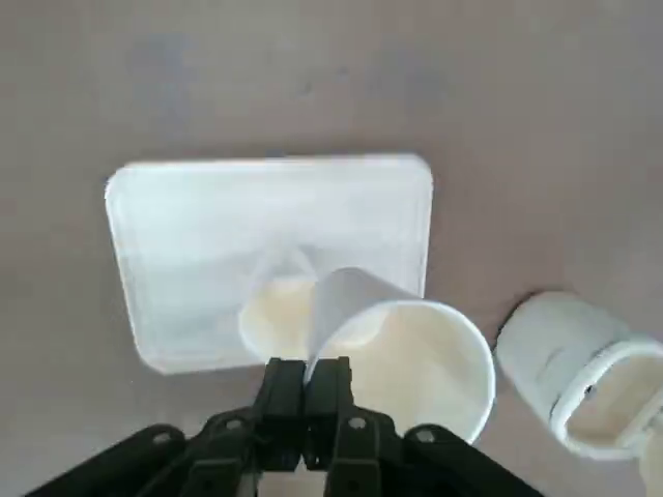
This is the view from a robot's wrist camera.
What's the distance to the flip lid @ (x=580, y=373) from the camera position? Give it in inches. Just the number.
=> 14.4
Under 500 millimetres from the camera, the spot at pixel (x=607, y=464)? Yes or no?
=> No.
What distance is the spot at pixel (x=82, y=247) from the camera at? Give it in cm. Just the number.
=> 37.1
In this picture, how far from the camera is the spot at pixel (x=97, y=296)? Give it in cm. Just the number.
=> 39.0
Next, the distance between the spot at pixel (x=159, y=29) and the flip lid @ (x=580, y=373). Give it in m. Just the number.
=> 0.473
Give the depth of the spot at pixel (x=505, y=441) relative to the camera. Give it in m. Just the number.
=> 0.562
